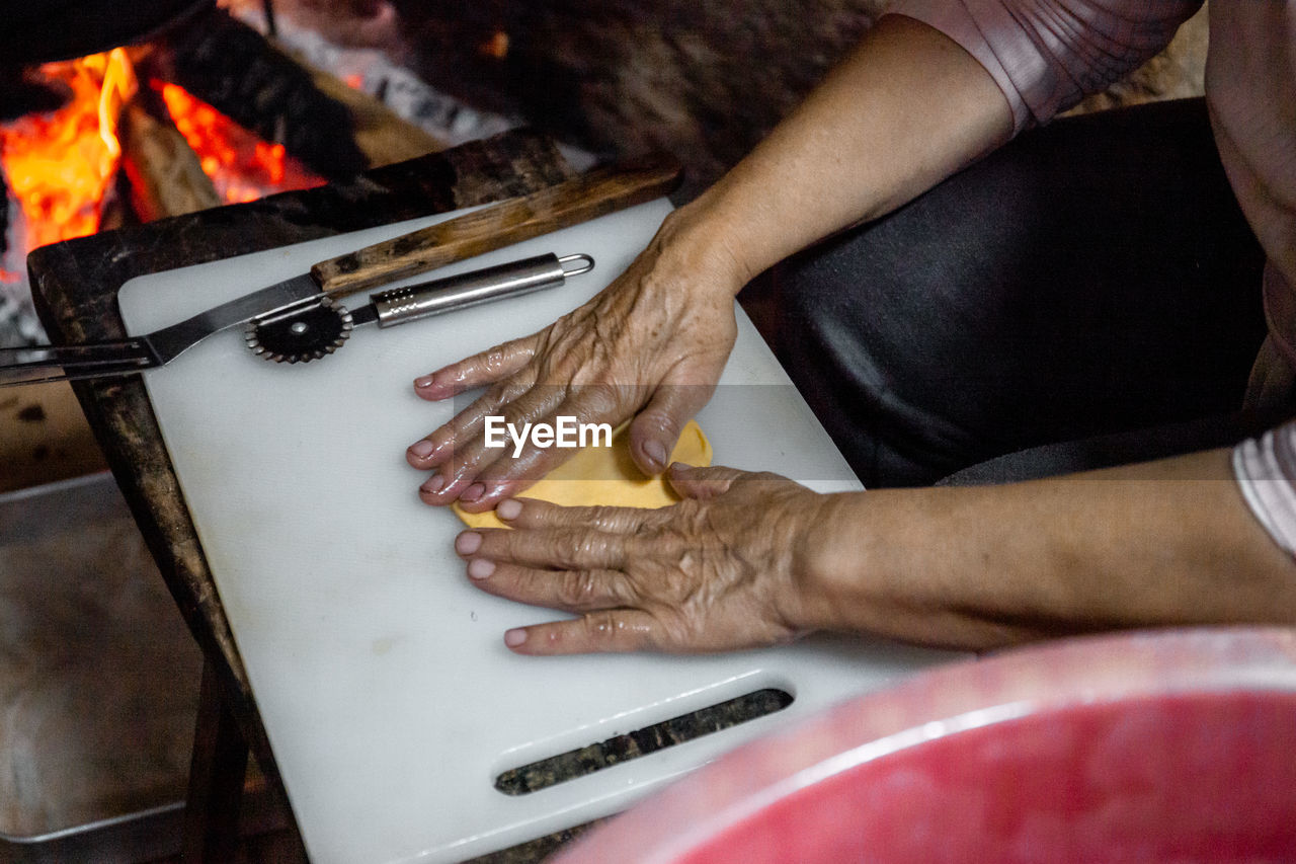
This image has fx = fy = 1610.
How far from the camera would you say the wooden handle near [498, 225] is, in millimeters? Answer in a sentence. Looking through the camera, the wooden handle near [498, 225] is about 869 millimeters away.
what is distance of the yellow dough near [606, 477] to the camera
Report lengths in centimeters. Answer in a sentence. Seen from the camera, the yellow dough near [606, 477] lies at a depth of 80.7 centimeters.
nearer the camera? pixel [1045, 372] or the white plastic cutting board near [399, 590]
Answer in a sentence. Of pixel [1045, 372] and the white plastic cutting board near [399, 590], nearest the camera position is the white plastic cutting board near [399, 590].
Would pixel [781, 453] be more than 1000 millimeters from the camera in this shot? no
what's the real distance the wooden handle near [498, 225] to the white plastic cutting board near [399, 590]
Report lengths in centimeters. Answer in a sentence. The vector from the wooden handle near [498, 225] to the white plastic cutting board near [399, 590] has a length of 21.9 centimeters.
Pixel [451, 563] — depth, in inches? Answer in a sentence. The z-distance from the camera to pixel [451, 563] is 30.4 inches.
